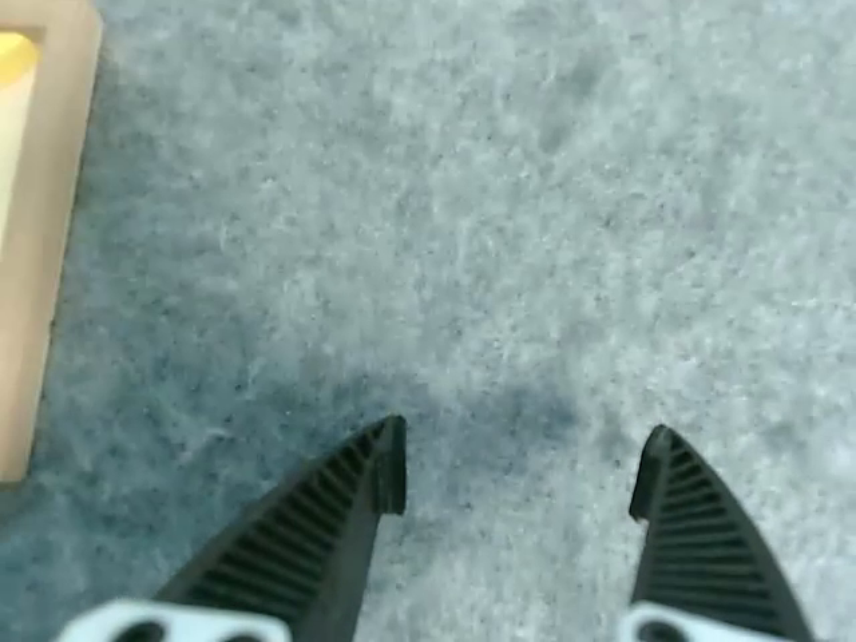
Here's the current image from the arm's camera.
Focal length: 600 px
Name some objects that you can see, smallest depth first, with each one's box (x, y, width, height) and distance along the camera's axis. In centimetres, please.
- wooden tray: [0, 0, 102, 481]; 15.0 cm
- yellow object: [0, 32, 39, 56]; 15.4 cm

